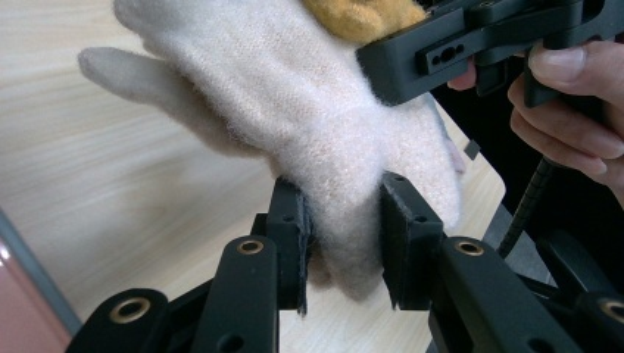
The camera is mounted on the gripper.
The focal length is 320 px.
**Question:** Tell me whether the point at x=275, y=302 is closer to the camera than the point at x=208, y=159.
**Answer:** Yes

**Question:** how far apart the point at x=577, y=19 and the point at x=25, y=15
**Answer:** 14.2 inches

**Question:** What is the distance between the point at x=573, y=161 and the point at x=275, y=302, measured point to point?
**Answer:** 6.9 inches

